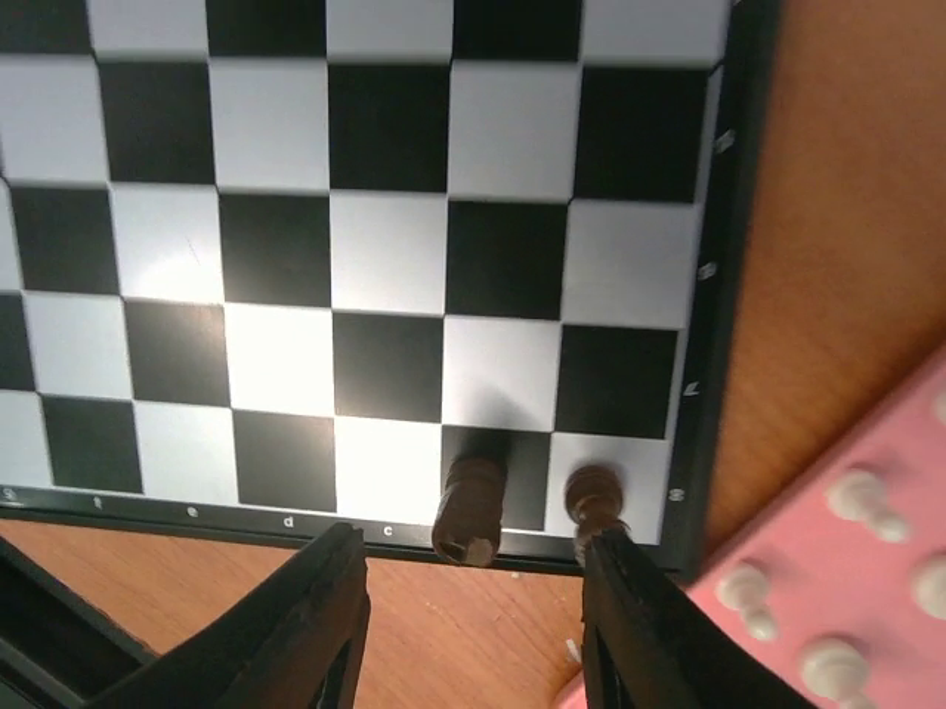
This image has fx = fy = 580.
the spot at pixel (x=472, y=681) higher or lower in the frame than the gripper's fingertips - lower
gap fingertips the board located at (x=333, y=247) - 9.6 centimetres
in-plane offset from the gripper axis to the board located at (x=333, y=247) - 4.1 centimetres left / 3.0 centimetres up
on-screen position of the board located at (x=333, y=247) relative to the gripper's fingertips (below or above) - above
